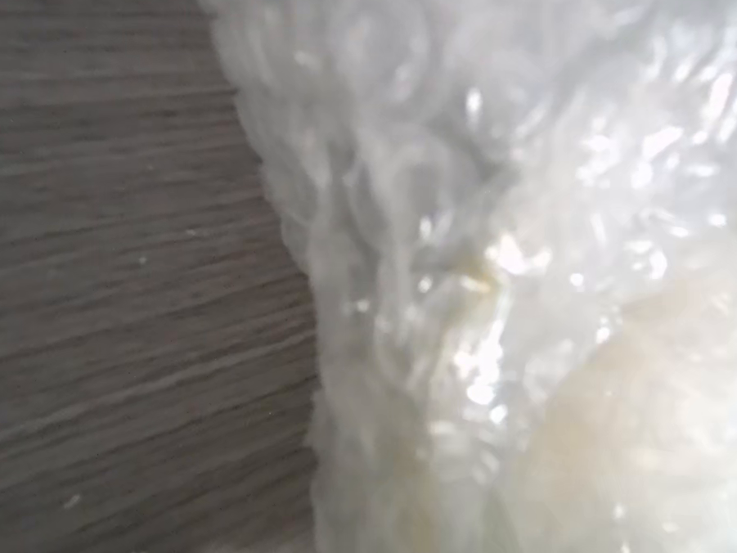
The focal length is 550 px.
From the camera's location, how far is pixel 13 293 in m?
0.09

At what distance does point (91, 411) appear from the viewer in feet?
0.30

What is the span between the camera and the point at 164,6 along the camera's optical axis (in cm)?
9.3

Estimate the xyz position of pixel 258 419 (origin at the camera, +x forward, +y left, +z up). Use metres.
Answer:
(0.106, 0.021, -0.026)

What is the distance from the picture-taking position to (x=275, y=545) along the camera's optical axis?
0.358ft

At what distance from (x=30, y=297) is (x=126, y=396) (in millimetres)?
21

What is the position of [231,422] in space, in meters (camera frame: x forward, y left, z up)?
(0.104, 0.025, -0.026)

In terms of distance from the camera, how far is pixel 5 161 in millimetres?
85

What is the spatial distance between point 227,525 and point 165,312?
40 millimetres

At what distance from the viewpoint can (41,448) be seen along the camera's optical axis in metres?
0.09

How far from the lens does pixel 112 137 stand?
0.299 ft

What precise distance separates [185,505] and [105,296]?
0.04 m

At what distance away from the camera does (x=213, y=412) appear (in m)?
0.10

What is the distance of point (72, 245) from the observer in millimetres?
90

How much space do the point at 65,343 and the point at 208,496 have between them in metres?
0.04

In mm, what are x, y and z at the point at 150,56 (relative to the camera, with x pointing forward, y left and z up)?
(93, 35, 33)
